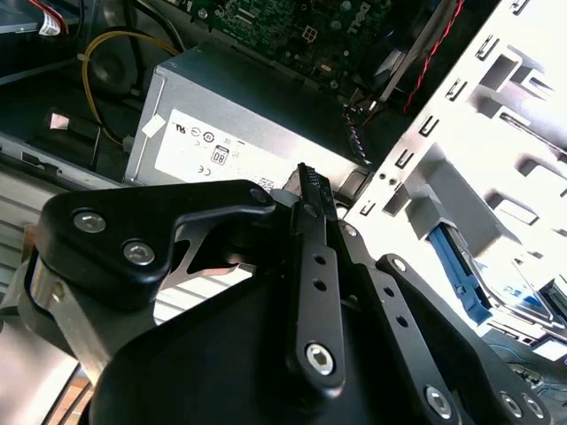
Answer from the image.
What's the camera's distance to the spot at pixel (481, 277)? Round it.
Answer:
I'd say 12 inches.
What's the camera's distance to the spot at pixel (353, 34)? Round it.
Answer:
I'd say 12 inches.
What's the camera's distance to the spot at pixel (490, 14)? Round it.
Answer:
I'd say 6 inches.
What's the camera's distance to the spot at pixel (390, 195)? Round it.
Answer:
I'd say 8 inches.
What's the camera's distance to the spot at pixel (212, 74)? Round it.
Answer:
I'd say 9 inches.
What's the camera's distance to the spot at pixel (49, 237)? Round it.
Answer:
I'd say 3 inches.
